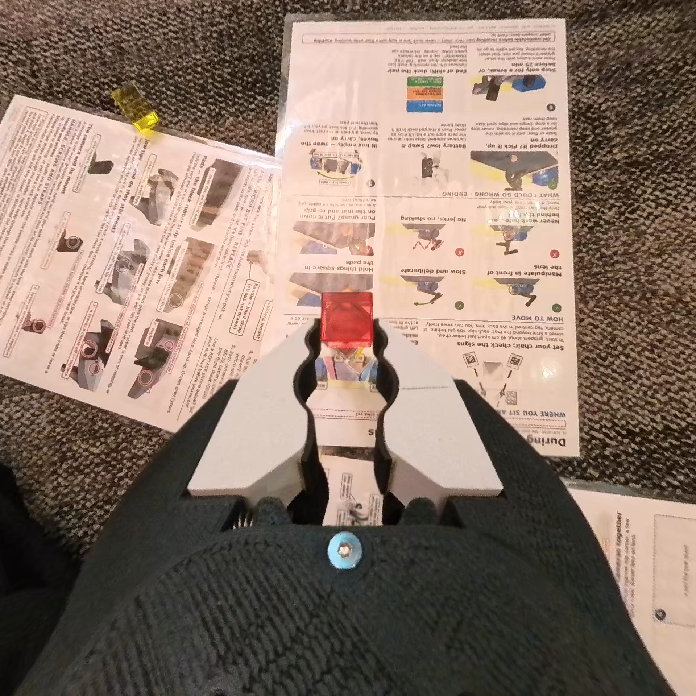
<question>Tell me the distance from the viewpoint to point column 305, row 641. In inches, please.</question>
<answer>Roughly 1.6 inches</answer>
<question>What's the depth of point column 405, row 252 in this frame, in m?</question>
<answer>Roughly 0.282 meters</answer>
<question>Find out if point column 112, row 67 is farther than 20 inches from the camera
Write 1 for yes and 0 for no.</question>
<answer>0</answer>
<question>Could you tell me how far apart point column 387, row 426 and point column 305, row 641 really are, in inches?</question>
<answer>Roughly 1.8 inches</answer>
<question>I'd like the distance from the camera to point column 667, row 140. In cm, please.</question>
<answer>Roughly 28.2 centimeters</answer>
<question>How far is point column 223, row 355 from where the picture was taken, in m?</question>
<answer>Roughly 0.278 meters</answer>
